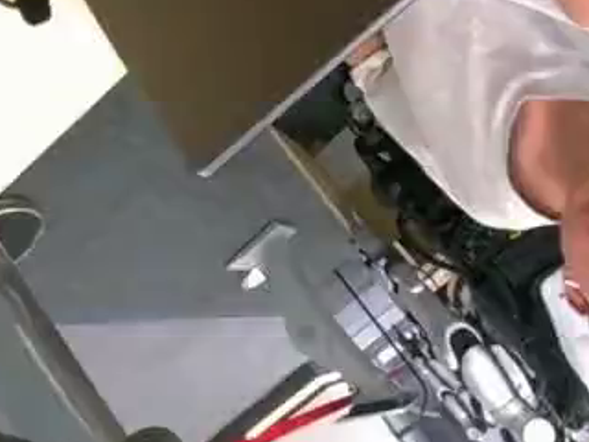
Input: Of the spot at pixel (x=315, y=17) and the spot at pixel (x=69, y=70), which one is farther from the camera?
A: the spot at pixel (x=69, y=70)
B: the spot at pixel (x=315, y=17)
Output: A: the spot at pixel (x=69, y=70)
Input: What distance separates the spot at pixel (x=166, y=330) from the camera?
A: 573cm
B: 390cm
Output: B: 390cm
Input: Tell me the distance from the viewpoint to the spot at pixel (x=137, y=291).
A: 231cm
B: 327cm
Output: B: 327cm
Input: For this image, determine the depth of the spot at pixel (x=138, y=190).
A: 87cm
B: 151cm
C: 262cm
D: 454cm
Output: C: 262cm
